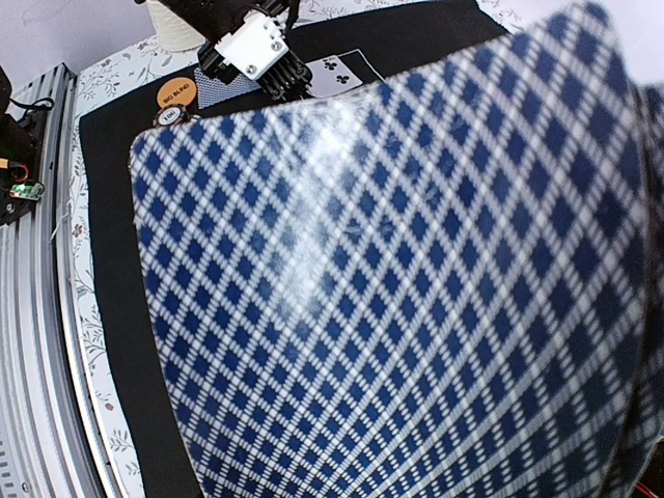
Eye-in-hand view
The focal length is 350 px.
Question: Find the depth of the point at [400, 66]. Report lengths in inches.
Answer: 14.6 in

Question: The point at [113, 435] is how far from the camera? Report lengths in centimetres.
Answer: 22.4 cm

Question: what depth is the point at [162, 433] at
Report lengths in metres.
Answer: 0.224 m

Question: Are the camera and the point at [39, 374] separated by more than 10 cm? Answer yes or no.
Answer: yes

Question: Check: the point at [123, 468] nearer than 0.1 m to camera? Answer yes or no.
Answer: no

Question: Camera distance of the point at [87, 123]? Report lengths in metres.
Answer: 0.336 m

